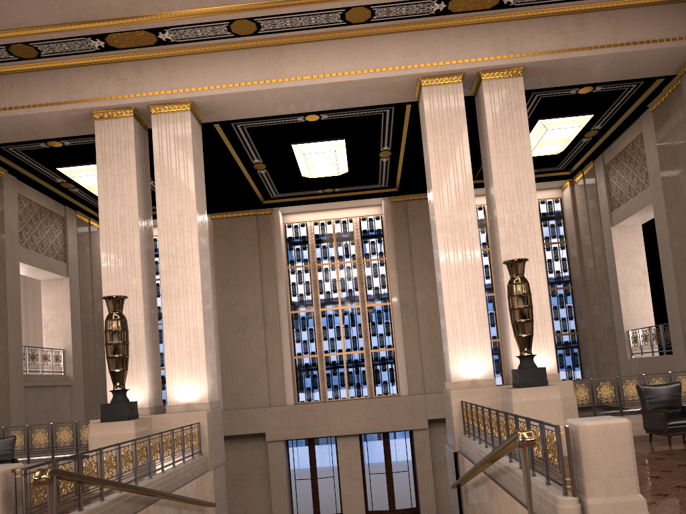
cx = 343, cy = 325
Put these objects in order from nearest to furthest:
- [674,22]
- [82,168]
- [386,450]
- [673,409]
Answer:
[673,409] < [674,22] < [82,168] < [386,450]

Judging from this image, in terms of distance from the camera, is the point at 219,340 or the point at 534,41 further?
the point at 219,340

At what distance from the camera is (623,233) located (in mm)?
14566

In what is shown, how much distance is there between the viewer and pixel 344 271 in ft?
57.2

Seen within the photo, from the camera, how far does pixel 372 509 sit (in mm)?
16351

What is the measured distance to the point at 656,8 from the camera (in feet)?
32.6

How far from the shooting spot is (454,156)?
1006 cm

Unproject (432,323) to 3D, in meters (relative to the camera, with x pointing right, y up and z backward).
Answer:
(2.50, 0.03, -16.51)

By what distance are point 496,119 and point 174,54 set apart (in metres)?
5.69

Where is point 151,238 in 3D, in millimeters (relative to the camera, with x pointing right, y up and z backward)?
(-3496, 1570, -10751)

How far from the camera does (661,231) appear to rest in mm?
12175

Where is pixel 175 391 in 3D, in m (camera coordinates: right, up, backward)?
(-2.81, -1.12, -9.92)

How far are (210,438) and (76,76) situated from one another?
6.73 m

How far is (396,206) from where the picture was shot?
16.9m

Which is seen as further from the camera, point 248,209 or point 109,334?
point 248,209

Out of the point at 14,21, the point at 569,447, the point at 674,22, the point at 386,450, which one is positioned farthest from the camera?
the point at 386,450

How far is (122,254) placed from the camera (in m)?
10.2

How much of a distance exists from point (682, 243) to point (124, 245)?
10.4 metres

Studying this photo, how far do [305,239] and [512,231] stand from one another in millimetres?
8676

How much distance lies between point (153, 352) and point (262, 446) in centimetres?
712

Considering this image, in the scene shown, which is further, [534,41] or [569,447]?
[534,41]

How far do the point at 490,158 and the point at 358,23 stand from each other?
3.20 m

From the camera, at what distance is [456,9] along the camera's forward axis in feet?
32.1
